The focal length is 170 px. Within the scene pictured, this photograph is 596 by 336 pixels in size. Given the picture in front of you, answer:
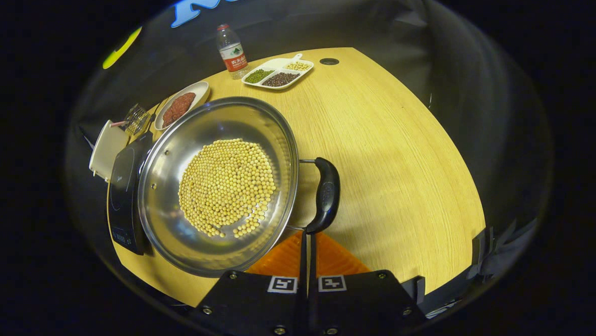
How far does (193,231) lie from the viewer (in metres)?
0.192

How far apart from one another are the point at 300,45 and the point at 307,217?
61.4 centimetres

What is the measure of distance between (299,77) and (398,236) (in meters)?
0.383

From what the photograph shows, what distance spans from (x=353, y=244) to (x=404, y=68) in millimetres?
744

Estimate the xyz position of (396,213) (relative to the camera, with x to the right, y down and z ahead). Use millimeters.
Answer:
(128, 68, 176)

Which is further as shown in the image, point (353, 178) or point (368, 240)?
point (353, 178)

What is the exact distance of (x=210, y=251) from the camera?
0.168 meters

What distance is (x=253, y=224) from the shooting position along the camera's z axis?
19.0 cm

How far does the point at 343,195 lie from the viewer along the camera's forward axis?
0.202m

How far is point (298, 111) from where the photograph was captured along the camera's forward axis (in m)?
0.287

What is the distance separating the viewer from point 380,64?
1.524 ft

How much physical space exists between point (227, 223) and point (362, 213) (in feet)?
0.590

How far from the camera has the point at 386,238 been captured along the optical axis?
0.164 m

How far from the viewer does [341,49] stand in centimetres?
42.2

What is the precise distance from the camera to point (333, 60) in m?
0.376

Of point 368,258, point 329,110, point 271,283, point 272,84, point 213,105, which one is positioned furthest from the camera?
point 272,84

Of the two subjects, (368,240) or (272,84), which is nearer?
(368,240)

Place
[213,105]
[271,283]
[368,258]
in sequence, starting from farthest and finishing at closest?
1. [213,105]
2. [368,258]
3. [271,283]

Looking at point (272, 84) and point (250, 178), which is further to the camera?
point (272, 84)

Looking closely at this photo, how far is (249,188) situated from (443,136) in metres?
0.359

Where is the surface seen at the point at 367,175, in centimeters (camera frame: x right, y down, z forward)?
(9.6, 1.2, 20.9)

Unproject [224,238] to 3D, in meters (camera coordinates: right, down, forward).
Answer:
(-0.102, 0.108, 0.185)

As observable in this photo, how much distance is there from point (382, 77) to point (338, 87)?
0.144 metres
